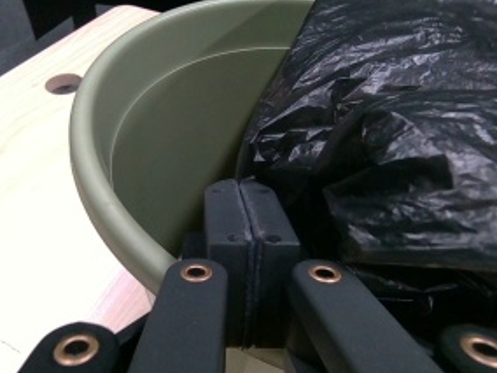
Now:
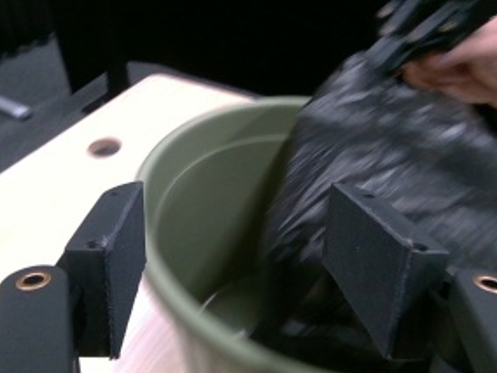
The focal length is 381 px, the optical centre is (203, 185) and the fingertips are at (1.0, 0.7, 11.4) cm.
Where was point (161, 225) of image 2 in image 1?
[119, 150]
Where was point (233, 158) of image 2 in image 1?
[218, 73]
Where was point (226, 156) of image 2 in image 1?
[209, 70]
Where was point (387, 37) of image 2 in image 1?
out of view
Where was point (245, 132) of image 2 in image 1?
[235, 37]
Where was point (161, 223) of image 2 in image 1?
[122, 151]
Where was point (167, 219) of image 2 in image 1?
[127, 144]
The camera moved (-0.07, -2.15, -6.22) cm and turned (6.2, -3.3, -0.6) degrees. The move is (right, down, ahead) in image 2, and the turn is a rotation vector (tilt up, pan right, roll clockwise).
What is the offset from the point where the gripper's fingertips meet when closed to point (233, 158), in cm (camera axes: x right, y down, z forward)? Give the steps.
In image 1: (218, 73)
Lens distortion: small
Corrected for the turn = (218, 73) rotated by (-6.2, 3.3, 0.6) degrees = (240, 117)
Shift in y = 117 - 158 = -41 px
Pixels from centre = 117 - 185 = -68 px
Depth = (focal length * move down - pixels from centre * move ahead) / shift = (381 * (-2.15) - (-68) * (-6.22)) / (-41) = (-819.15 - 422.96) / (-41) = -1242.11 / (-41) = 30.3 cm
Right of the camera = (x - centre x) * depth / focal length = (233 - 203) * 30.3 / 381 = 2.4 cm
Down from the camera = (y - centre y) * depth / focal length = (158 - 185) * 30.3 / 381 = -2.1 cm
Offset = (right, down, depth) - fingertips = (2.4, -2.1, 30.3) - (1.0, 0.7, 11.4) = (1.4, -2.8, 18.9) cm
If I closed now, would that point be between the fingertips? no
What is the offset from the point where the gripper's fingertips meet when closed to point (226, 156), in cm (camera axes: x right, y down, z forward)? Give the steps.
In image 1: (209, 70)
Lens distortion: small
Corrected for the turn = (209, 70) rotated by (-6.2, 3.3, 0.6) degrees = (232, 114)
Shift in y = 114 - 156 = -42 px
Pixels from centre = 114 - 185 = -71 px
Depth = (focal length * move down - pixels from centre * move ahead) / shift = (381 * (-2.15) - (-71) * (-6.22)) / (-42) = (-819.15 - 441.62) / (-42) = -1260.77 / (-42) = 30.0 cm
Right of the camera = (x - centre x) * depth / focal length = (226 - 203) * 30.0 / 381 = 1.8 cm
Down from the camera = (y - centre y) * depth / focal length = (156 - 185) * 30.0 / 381 = -2.3 cm
Offset = (right, down, depth) - fingertips = (1.8, -2.3, 30.0) - (1.0, 0.7, 11.4) = (0.8, -3.0, 18.6) cm
If I closed now, would that point be between the fingertips? no
